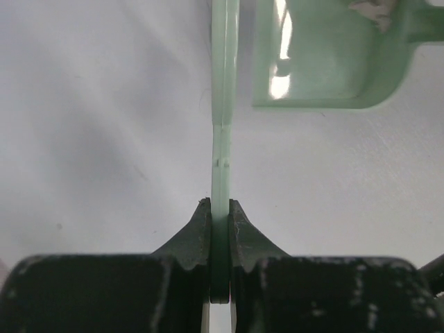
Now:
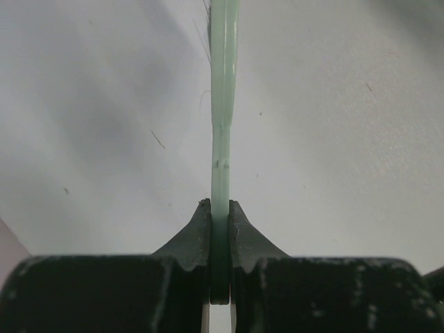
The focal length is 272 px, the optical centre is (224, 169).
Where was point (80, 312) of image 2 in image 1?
on the gripper
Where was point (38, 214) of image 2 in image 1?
[36, 251]
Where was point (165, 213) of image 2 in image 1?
[152, 241]
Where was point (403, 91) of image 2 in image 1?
[351, 114]
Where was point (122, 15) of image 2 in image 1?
[104, 72]
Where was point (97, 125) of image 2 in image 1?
[87, 166]
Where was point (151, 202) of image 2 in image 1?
[139, 232]
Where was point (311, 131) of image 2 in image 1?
[275, 155]
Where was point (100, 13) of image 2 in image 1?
[86, 72]
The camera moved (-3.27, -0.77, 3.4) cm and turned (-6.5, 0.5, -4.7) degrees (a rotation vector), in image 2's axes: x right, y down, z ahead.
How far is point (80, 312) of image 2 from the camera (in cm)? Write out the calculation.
Same point in image 1: it moves with the camera, so can't triangulate
Estimated depth ~ 3.1 cm
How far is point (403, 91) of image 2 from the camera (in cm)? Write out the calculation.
Same point in image 1: (351, 114)
Lens distortion: small
Corrected for the turn = (351, 114) rotated by (6.5, -0.5, 4.7) degrees = (357, 92)
Shift in x = 357 - 403 = -46 px
Pixels from centre = 357 - 224 = 133 px
Depth = (focal length * move right - pixels from centre * move ahead) / shift = (272 * (-3.27) - 133 * 3.4) / (-46) = (-889.44 - 452.2) / (-46) = -1341.64 / (-46) = 29.2 cm
